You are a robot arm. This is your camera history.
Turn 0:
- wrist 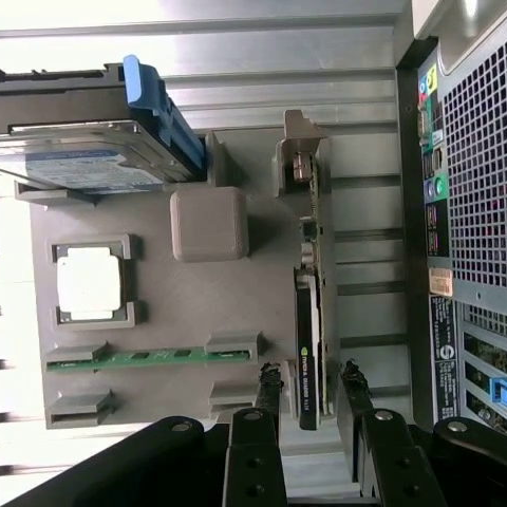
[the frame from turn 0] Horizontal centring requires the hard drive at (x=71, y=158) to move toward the right.
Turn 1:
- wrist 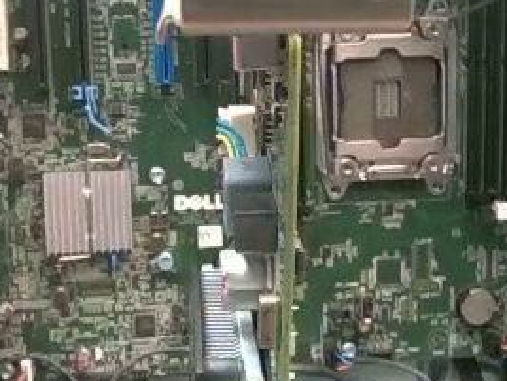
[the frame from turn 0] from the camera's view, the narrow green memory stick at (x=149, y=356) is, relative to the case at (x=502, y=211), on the left.
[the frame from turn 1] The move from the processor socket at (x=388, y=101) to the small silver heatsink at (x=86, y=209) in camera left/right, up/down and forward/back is 15.6 centimeters left, 5.6 centimeters down and 1.0 centimeters back.
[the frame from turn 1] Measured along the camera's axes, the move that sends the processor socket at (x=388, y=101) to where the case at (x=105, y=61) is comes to 14.6 centimeters left, 1.8 centimeters up and 1.3 centimeters back.
